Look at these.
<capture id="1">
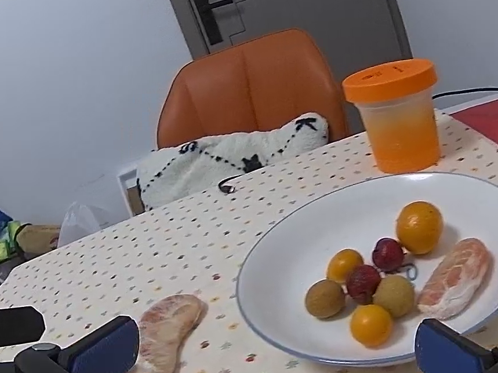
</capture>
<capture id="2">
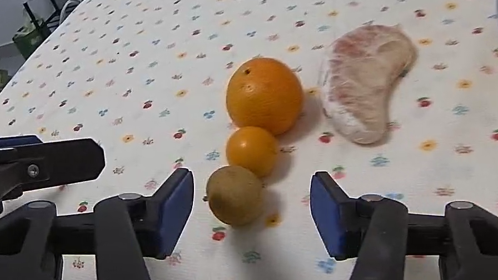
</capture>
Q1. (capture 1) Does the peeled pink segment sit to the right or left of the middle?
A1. Left

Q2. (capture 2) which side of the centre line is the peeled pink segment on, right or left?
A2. Right

